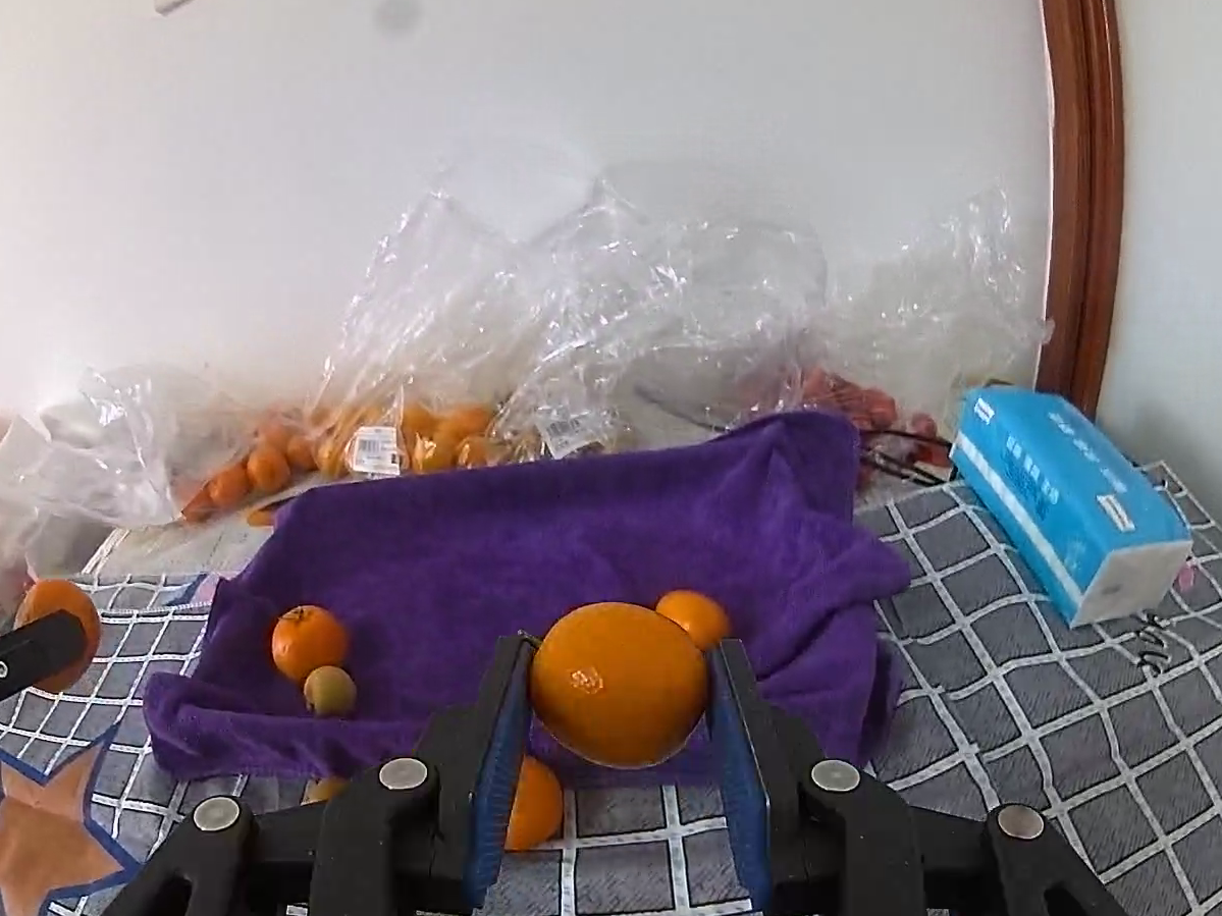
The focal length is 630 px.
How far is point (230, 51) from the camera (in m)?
0.37
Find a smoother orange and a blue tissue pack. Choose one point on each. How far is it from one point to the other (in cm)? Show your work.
Smoother orange: pixel (619, 686), depth ≈ 10.2 cm
Blue tissue pack: pixel (1067, 497), depth ≈ 26.2 cm
Difference across the image ≈ 23.2 cm
Depth difference = 26.2 - 10.2 = 16.0 cm
Distance = sqrt(difference across the image^2 + depth difference^2) = sqrt(23.2^2 + 16.0^2) = 28.2 cm
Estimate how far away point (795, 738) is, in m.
0.08
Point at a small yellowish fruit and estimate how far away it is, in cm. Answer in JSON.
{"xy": [330, 691], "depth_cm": 27.0}
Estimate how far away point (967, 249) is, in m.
0.40
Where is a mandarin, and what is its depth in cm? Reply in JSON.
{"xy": [310, 642], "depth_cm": 28.6}
